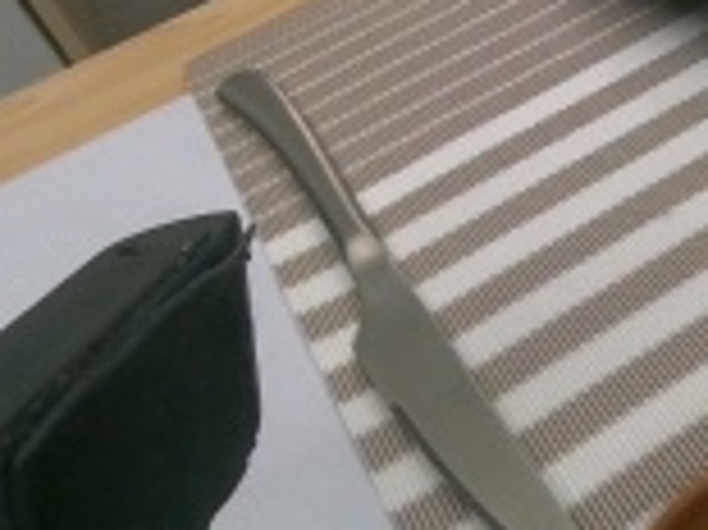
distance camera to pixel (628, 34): 30.2 cm.
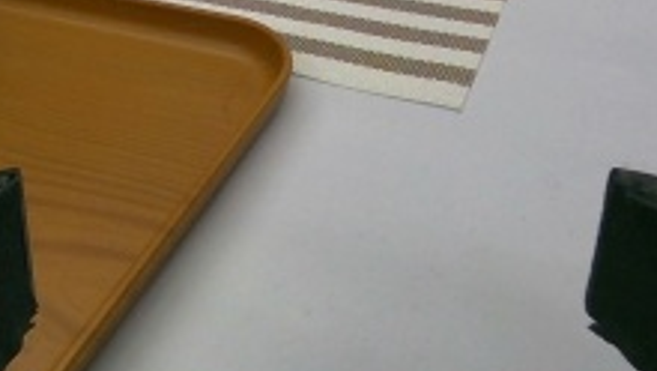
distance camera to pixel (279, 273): 17.0 cm.
